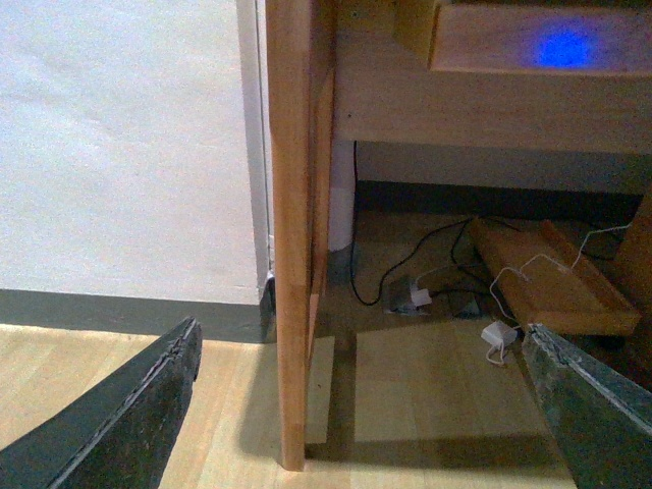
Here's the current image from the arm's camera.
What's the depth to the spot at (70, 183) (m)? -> 0.739
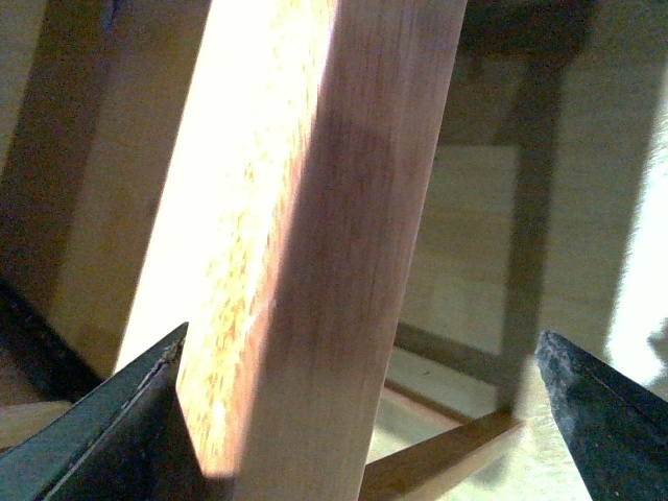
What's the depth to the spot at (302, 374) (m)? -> 0.075
